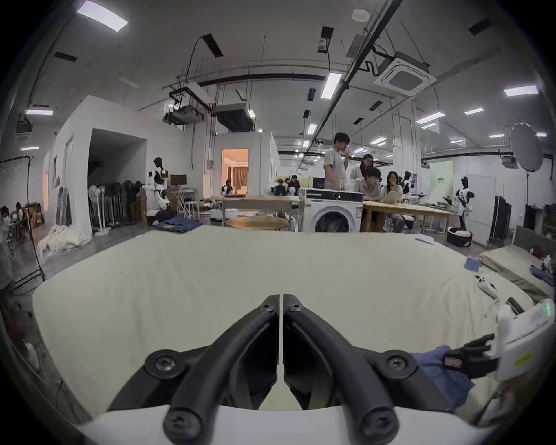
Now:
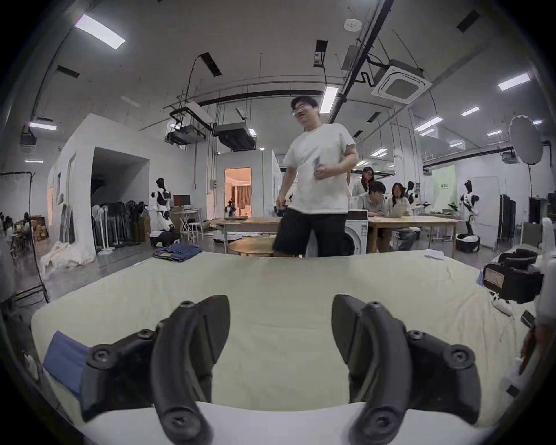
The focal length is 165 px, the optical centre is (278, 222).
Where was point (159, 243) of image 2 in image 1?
[156, 222]
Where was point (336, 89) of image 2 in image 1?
[339, 75]
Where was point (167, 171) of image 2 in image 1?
[164, 151]
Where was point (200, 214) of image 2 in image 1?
[196, 194]
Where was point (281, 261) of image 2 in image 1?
[280, 234]
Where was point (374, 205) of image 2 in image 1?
[370, 190]
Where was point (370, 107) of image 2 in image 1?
[372, 95]
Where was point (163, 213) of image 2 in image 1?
[160, 192]
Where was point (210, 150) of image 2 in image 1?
[208, 131]
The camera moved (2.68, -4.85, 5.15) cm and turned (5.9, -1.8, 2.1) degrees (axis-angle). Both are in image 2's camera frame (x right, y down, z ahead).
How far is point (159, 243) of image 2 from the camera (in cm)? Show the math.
Same point in image 1: (156, 222)
Lens distortion: too large to triangulate
Depth by eye ≈ 301.0 cm
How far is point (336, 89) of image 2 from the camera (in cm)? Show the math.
Same point in image 1: (339, 75)
Lens distortion: too large to triangulate
Depth by eye ≈ 262.5 cm
